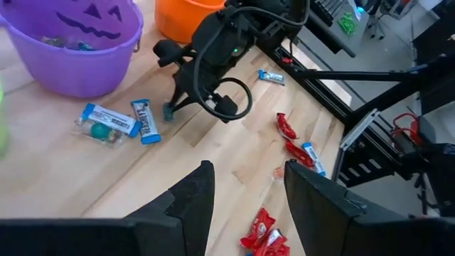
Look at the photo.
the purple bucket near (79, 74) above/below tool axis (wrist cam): up 0.019 meters
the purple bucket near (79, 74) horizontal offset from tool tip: left 0.223 meters
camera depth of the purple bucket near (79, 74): 0.324 meters
